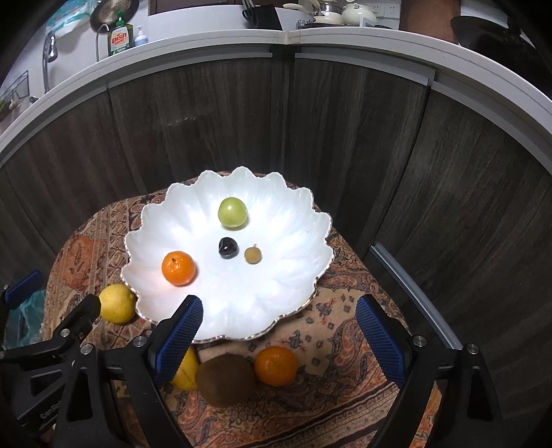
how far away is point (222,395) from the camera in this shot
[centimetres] ~15.4 centimetres.
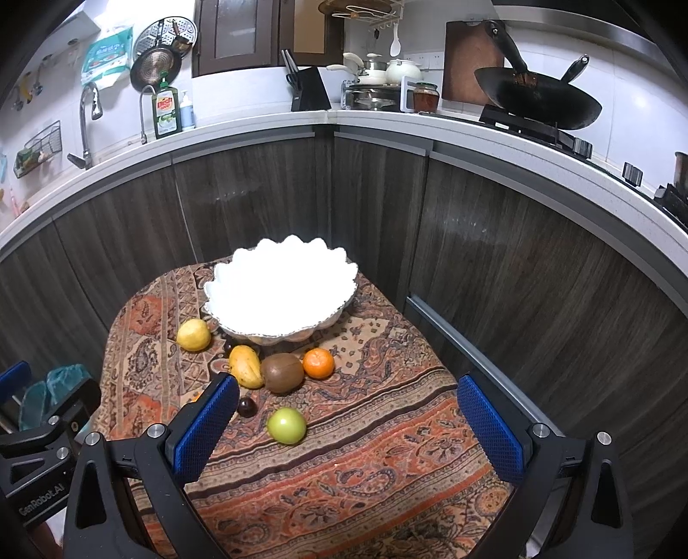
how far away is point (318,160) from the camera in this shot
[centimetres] ~70.8 centimetres.
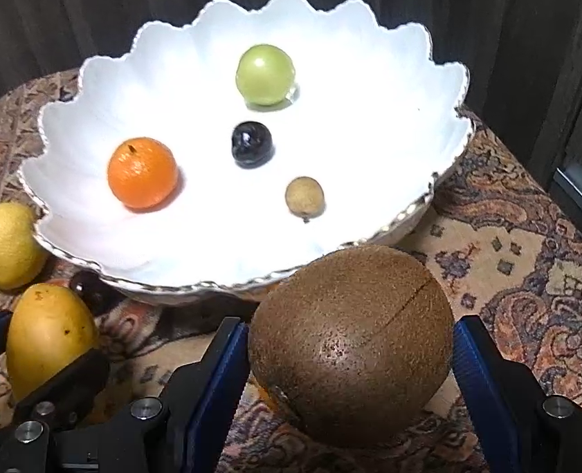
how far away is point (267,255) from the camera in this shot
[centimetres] ~24.3 centimetres.
